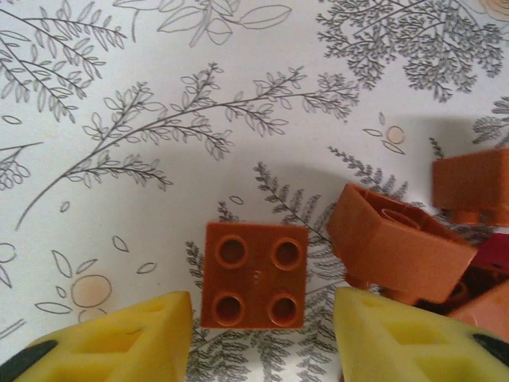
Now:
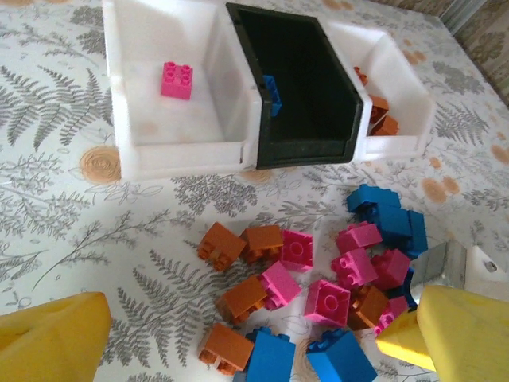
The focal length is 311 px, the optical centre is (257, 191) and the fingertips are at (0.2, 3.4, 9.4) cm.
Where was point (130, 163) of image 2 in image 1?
out of view
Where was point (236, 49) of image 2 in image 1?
out of view
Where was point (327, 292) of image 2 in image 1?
out of view
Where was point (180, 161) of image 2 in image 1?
out of view
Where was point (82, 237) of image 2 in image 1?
[111, 120]
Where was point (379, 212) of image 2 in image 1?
out of view
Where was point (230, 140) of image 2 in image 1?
out of view
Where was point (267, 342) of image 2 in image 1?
out of view
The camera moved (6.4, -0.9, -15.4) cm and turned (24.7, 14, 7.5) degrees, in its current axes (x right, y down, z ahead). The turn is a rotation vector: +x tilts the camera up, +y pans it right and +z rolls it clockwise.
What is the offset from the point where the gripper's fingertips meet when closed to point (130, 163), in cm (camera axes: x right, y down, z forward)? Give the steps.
Same point in image 1: out of view, so can't triangulate
Estimated depth ~ 24.7 cm
Right of the camera = (x - centre x) * depth / focal length = (130 - 257) * 24.7 / 311 = -10.1 cm
Down from the camera = (y - centre y) * depth / focal length = (163 - 191) * 24.7 / 311 = -2.2 cm
From the fingertips = (right, down, depth) - fingertips = (-10.1, -2.2, 24.7) - (0.2, 3.4, 9.4) = (-10.3, -5.6, 15.3) cm
Is that point where the fingertips would close? no
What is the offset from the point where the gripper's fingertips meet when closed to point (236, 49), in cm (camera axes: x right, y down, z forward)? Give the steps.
Same point in image 1: out of view, so can't triangulate
Estimated depth ~ 29.9 cm
Right of the camera = (x - centre x) * depth / focal length = (236 - 257) * 29.9 / 311 = -2.0 cm
Down from the camera = (y - centre y) * depth / focal length = (49 - 191) * 29.9 / 311 = -13.7 cm
From the fingertips = (right, down, depth) - fingertips = (-2.0, -13.7, 29.9) - (0.2, 3.4, 9.4) = (-2.2, -17.1, 20.5) cm
Is that point where the fingertips would close? no
